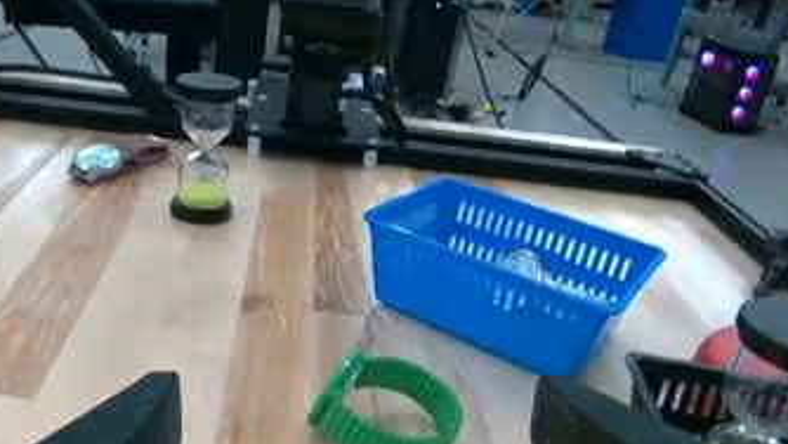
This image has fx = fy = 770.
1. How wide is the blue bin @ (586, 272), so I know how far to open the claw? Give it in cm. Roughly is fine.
The estimated width of the blue bin @ (586, 272) is 14 centimeters.
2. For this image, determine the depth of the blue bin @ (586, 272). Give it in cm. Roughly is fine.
Measured from the camera, the blue bin @ (586, 272) is 49 centimeters away.
